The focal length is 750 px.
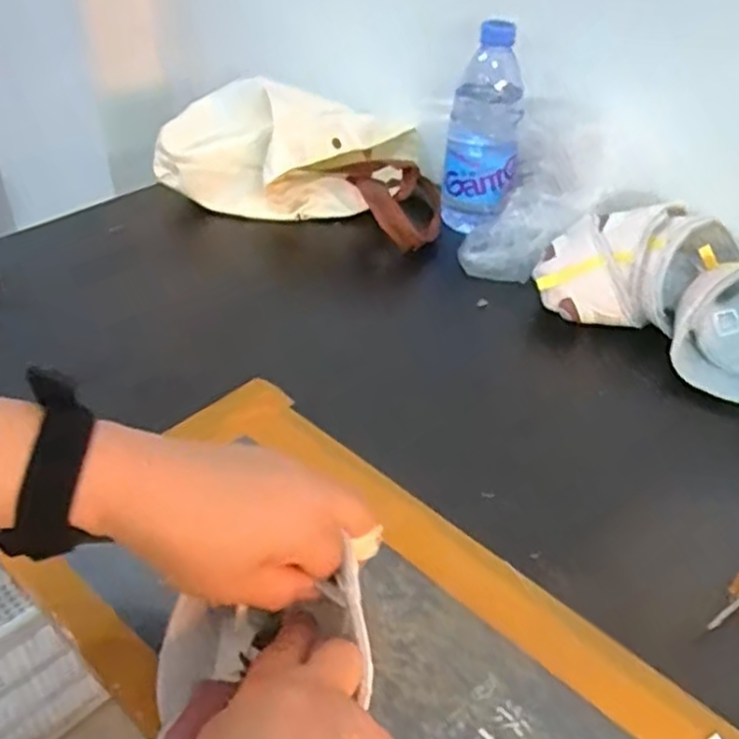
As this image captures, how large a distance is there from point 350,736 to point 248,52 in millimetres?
1628

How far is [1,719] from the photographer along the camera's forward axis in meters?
0.996

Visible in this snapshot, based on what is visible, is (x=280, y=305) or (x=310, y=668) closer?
(x=310, y=668)

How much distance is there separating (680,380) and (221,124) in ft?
1.634

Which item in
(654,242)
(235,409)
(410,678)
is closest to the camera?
(410,678)

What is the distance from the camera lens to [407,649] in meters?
0.403

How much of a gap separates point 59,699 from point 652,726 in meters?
0.941

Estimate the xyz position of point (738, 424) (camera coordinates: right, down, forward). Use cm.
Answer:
(28.1, 4.2, 57.0)

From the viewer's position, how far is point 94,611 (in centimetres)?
41.6

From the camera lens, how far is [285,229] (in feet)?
2.571

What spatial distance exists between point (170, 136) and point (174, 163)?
0.026m

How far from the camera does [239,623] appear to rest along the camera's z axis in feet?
1.299

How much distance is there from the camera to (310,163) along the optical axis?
2.530 feet

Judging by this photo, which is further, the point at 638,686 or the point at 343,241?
the point at 343,241

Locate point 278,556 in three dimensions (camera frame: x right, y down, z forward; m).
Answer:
(-0.043, 0.088, 0.350)

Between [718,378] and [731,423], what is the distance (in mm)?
42

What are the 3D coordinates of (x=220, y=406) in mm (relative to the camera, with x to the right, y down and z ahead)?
(-112, 28, 562)

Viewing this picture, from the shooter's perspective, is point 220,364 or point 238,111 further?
point 238,111

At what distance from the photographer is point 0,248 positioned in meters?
0.727

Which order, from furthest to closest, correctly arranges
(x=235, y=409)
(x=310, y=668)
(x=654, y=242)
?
(x=654, y=242)
(x=235, y=409)
(x=310, y=668)

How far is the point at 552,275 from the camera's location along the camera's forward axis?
632 mm

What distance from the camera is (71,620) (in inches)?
16.35

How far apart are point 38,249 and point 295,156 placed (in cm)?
26.8
